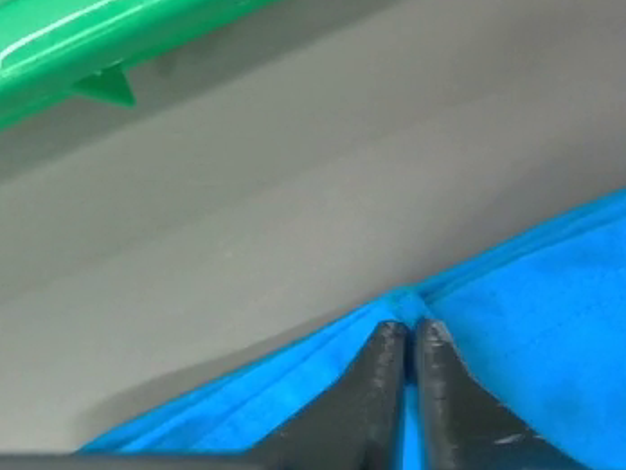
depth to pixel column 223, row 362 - 17.6 cm
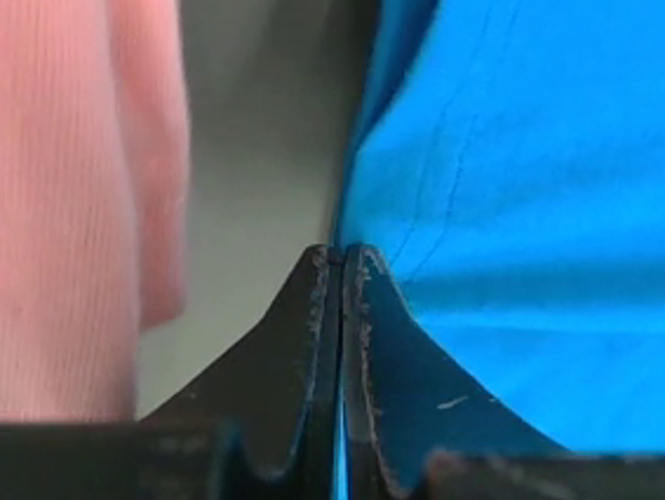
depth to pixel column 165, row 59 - 13.1 cm
